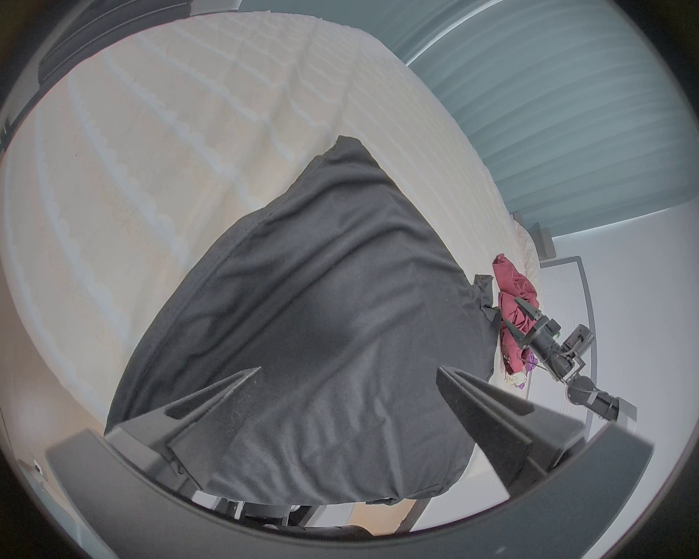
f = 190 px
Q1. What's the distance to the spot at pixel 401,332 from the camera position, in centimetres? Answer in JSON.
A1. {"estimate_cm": 22.4}

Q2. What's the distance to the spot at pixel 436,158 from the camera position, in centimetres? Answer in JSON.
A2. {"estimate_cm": 41.0}

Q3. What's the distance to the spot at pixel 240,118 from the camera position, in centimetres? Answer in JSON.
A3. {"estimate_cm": 15.4}

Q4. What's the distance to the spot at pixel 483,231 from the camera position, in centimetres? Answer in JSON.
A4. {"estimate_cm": 51.2}

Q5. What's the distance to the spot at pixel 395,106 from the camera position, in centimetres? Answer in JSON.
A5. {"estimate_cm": 36.1}

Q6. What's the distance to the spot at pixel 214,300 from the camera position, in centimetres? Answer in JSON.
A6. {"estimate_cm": 12.3}

